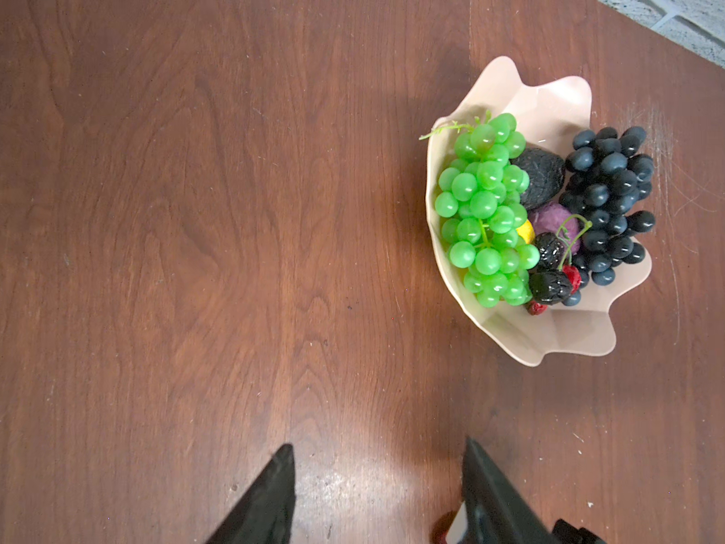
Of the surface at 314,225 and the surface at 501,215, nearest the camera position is the surface at 501,215.
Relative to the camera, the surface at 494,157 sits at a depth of 0.227 metres.
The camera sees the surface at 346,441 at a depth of 0.249 metres.
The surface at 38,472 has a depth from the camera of 0.198 metres.
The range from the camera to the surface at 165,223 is 0.230 metres.
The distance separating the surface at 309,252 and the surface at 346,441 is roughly 0.148 metres.
